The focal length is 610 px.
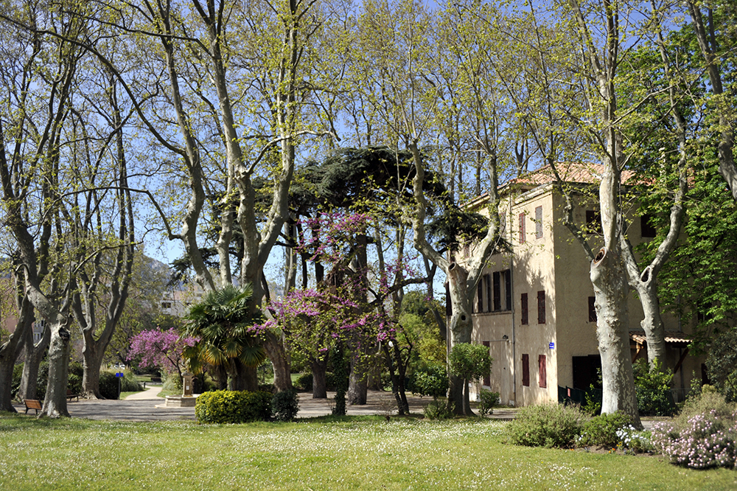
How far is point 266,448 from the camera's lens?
41.6 feet

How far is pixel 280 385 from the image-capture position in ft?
91.0

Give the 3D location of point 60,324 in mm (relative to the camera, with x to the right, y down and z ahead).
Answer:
(-10033, 2583, 19922)

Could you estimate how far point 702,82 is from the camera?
2350 cm

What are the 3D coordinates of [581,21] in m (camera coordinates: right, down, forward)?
(5.19, -5.48, 14.92)

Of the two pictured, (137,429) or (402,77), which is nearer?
(137,429)

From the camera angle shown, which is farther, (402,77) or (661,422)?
(402,77)

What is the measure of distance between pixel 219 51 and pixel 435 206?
1169 centimetres

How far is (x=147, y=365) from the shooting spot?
49.3m

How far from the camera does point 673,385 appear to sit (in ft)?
84.9

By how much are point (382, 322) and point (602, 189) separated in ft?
27.1

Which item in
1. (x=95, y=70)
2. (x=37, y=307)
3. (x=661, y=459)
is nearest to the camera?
(x=661, y=459)

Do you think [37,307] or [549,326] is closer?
[37,307]

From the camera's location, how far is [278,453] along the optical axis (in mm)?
12047

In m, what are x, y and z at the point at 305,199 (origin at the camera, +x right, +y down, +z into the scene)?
(-2.88, -2.10, 27.92)

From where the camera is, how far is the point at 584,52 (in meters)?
15.9

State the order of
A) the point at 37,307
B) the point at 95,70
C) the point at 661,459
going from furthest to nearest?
the point at 95,70 > the point at 37,307 > the point at 661,459

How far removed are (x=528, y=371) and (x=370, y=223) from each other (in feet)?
37.2

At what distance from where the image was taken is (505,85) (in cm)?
1942

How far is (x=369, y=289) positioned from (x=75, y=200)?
14.2m

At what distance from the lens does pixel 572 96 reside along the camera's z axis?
1576 cm

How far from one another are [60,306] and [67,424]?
1289cm

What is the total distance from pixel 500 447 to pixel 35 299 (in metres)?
15.6
